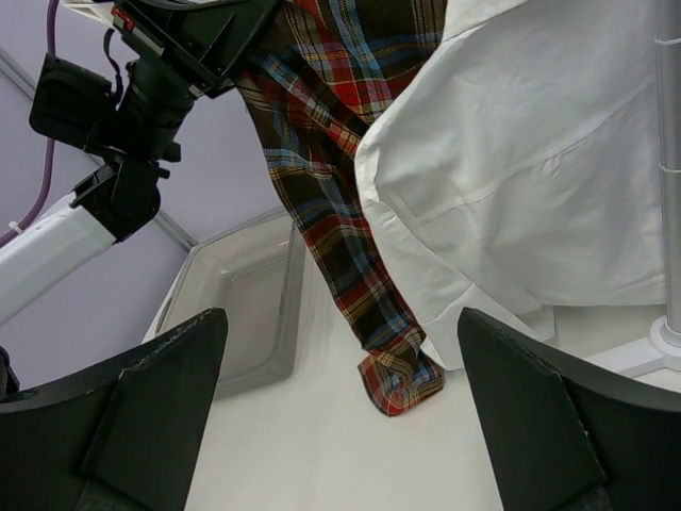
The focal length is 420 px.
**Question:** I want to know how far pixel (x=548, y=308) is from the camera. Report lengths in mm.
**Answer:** 532 mm

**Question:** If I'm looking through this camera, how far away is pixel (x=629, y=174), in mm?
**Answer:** 349 mm

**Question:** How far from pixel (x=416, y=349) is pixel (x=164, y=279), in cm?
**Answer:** 85.7 cm

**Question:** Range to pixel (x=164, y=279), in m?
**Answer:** 1.155 m

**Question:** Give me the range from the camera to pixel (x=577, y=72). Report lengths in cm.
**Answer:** 29.1 cm

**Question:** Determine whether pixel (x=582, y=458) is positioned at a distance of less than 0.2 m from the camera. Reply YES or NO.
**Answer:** YES

